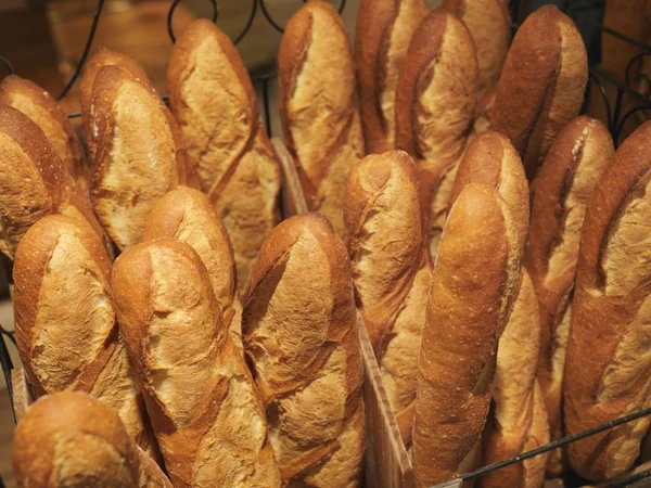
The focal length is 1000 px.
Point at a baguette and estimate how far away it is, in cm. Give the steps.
Position in the image: (561, 251)
Edges: (548, 472), (577, 117)
Span in the image = sqrt((577 - 548)**2 + (472 - 117)**2) = 356 px
Physical span ~ 30.0 cm
Distance from the camera = focal length * physical span / span in the image = 1000 * 30.0 / 356 = 84.3 cm
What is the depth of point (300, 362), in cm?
75.8
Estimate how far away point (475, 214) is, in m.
0.70
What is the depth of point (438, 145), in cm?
89.5
